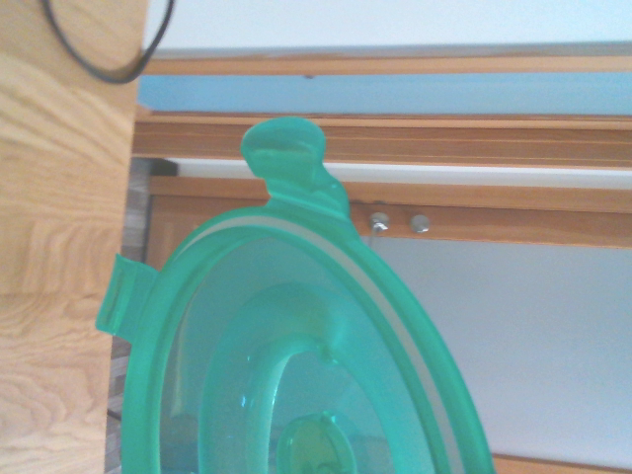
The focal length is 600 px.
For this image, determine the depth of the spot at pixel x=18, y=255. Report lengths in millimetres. About 419mm.
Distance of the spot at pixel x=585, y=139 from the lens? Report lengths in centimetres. 168.3cm, roughly.
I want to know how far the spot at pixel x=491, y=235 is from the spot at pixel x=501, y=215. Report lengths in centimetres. Around 7.4cm.
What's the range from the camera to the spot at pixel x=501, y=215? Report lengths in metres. It's 2.021m away.
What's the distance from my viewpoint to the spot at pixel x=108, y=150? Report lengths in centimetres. Estimated at 50.9cm.
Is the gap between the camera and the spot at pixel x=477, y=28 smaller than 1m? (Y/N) Y
